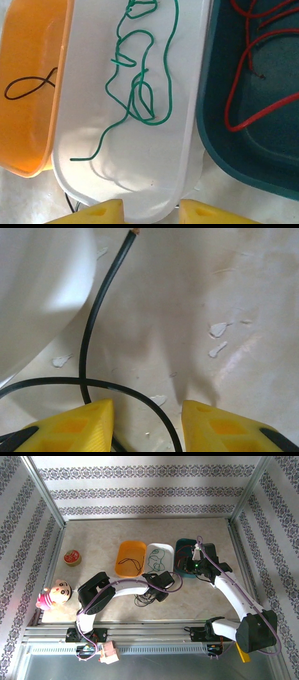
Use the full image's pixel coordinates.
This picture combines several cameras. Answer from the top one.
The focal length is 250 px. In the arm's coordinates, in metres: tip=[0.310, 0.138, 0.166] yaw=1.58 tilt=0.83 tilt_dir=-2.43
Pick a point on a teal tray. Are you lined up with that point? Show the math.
Teal tray: pixel (265, 155)
Spot straight below the gripper: (251, 178)
Gap right in the picture ≈ 0.012 m
Gap up in the picture ≈ 0.019 m
Picture right, in the arm's axes = (cos(yaw), sin(yaw)) = (cos(1.58), sin(1.58)) = (-0.009, 1.000)
Picture up, in the arm's axes = (-sin(yaw), cos(yaw)) = (-1.000, -0.009)
Move = gap right × picture right + gap up × picture up = 0.012 × (-0.009, 1.000) + 0.019 × (-1.000, -0.009) = (-0.019, 0.012) m
New position = tip + move = (0.310, 0.138) + (-0.019, 0.012) = (0.291, 0.150) m
Length of the move = √((-0.019)² + 0.012²) = 0.022 m
Lined up (within 0.02 m)? 0.022 ≥ 0.02, so no
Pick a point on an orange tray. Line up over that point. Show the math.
Orange tray: pixel (28, 30)
Spot straight below the gripper: (251, 178)
Gap right in the picture ≈ -0.315 m
Gap up in the picture ≈ 0.213 m
Picture right, in the arm's axes = (cos(yaw), sin(yaw)) = (cos(1.58), sin(1.58)) = (-0.009, 1.000)
Picture up, in the arm's axes = (-sin(yaw), cos(yaw)) = (-1.000, -0.009)
Move = gap right × picture right + gap up × picture up = -0.315 × (-0.009, 1.000) + 0.213 × (-1.000, -0.009) = (-0.210, -0.317) m
New position = tip + move = (0.310, 0.138) + (-0.210, -0.317) = (0.100, -0.179) m
Length of the move = √((-0.210)² + (-0.317)²) = 0.380 m
Already lined up (within 0.02 m)? 0.380 ≥ 0.02, so no
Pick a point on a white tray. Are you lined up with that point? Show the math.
White tray: pixel (95, 126)
Spot straight below the gripper: (251, 178)
Gap right in the picture ≈ -0.181 m
Gap up in the picture ≈ 0.055 m
Picture right, in the arm's axes = (cos(yaw), sin(yaw)) = (cos(1.58), sin(1.58)) = (-0.009, 1.000)
Picture up, in the arm's axes = (-sin(yaw), cos(yaw)) = (-1.000, -0.009)
Move = gap right × picture right + gap up × picture up = -0.181 × (-0.009, 1.000) + 0.055 × (-1.000, -0.009) = (-0.053, -0.181) m
New position = tip + move = (0.310, 0.138) + (-0.053, -0.181) = (0.257, -0.043) m
Length of the move = √((-0.053)² + (-0.181)²) = 0.189 m
Lined up (within 0.02 m)? 0.189 ≥ 0.02, so no
